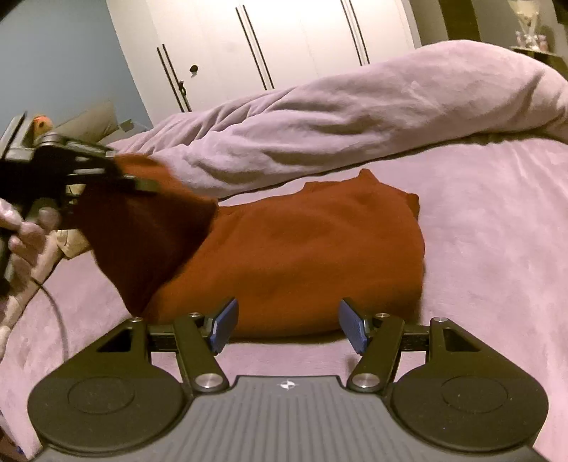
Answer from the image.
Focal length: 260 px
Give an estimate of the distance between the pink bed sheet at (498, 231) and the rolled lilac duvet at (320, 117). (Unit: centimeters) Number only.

34.4

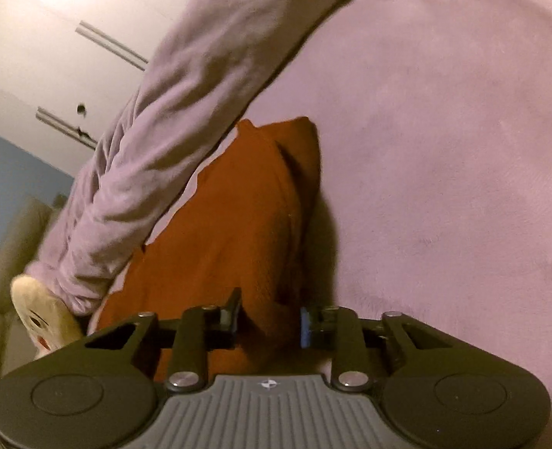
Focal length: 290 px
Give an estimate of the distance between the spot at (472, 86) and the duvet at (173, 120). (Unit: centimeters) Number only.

36.8

